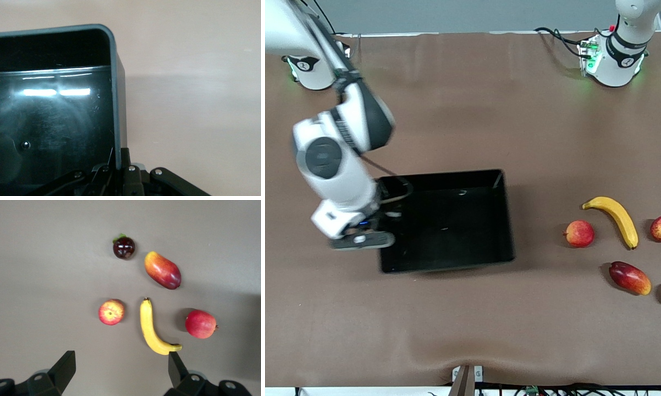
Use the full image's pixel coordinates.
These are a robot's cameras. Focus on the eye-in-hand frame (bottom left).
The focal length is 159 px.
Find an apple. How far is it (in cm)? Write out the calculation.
Location: (111, 311)
Opposite edges: (98, 312), (124, 312)
Size in pixels = 124 - 98 = 26 px
Physical size: about 7.1 cm
Distance = focal length * physical size / size in pixels = 159 * 7.1 / 26 = 43.4 cm
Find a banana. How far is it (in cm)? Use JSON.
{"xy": [151, 328], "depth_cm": 46.0}
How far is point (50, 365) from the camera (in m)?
0.56
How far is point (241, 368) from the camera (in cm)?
49.1
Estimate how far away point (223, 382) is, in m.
0.10
